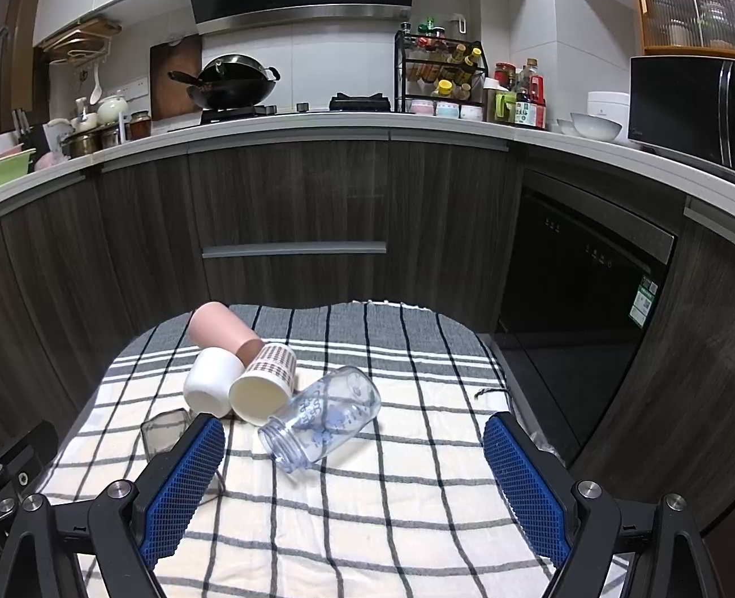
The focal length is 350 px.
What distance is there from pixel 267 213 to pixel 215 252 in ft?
0.716

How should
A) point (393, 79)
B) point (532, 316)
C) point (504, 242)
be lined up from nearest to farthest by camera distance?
point (532, 316), point (504, 242), point (393, 79)

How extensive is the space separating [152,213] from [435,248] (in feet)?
3.022

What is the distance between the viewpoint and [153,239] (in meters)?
0.995

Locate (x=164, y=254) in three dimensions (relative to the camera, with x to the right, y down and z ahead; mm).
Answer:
(-681, -158, 1025)

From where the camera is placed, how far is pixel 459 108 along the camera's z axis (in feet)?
3.654

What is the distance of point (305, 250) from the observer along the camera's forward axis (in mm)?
1050

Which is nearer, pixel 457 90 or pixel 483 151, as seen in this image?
pixel 483 151

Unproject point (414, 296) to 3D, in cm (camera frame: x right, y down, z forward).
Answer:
(15.5, -1.0, 114.9)

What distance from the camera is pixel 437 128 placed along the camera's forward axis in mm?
874

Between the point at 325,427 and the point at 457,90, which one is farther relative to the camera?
the point at 457,90

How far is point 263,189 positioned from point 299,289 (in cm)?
34.2

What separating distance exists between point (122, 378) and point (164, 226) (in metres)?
0.724

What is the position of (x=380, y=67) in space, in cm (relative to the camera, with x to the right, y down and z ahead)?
(6.6, -99.8, 125.6)

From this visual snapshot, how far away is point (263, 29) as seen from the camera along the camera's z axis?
1.135m

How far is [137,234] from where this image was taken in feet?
3.213

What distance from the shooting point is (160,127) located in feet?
4.174

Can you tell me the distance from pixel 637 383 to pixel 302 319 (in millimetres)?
622

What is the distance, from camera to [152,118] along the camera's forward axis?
124.4 cm

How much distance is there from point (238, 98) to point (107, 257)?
0.727 meters

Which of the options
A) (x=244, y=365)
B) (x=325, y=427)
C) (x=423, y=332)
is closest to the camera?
(x=325, y=427)

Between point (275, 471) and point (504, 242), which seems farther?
point (504, 242)

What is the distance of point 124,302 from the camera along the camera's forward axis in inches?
43.16
